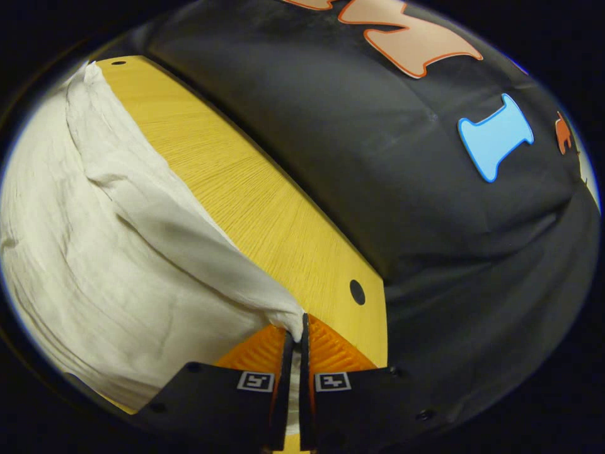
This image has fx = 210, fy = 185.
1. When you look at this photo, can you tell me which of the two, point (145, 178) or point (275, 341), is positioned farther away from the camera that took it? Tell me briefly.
Point (145, 178), I'd say.
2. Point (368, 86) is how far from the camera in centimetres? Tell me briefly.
About 24.8 cm.
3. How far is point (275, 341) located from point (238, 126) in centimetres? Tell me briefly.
Approximately 43.0 cm.
